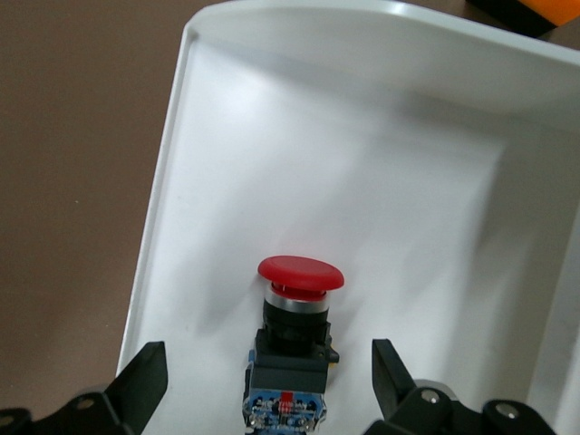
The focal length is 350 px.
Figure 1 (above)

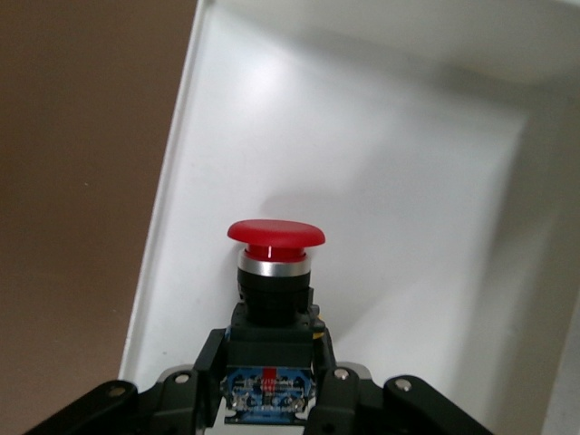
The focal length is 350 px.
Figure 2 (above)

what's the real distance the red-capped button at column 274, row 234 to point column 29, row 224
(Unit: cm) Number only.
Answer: 28.4
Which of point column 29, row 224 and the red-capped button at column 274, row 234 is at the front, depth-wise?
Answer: red-capped button at column 274, row 234
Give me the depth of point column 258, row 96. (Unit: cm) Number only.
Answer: 16.3
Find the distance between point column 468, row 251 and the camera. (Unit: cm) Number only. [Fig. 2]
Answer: 17.8
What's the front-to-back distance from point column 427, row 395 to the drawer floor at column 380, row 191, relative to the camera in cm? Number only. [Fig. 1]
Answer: 7.1
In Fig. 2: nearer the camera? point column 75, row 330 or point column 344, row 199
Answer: point column 344, row 199
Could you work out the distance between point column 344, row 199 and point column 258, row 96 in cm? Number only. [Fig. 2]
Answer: 6.3
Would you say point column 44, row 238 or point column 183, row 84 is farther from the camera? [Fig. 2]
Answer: point column 44, row 238
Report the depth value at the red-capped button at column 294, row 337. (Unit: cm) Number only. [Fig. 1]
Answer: 14.5
